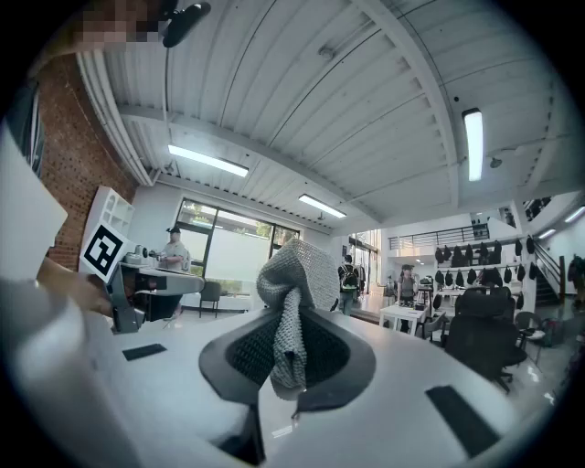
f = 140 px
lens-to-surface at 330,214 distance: 3.95 m
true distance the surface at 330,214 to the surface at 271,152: 2.61 m
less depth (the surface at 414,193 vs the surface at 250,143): the surface at 250,143
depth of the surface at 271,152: 1.84 m
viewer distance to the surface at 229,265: 3.49 m
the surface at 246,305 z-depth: 3.22 m
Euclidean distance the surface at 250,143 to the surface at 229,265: 2.96 m
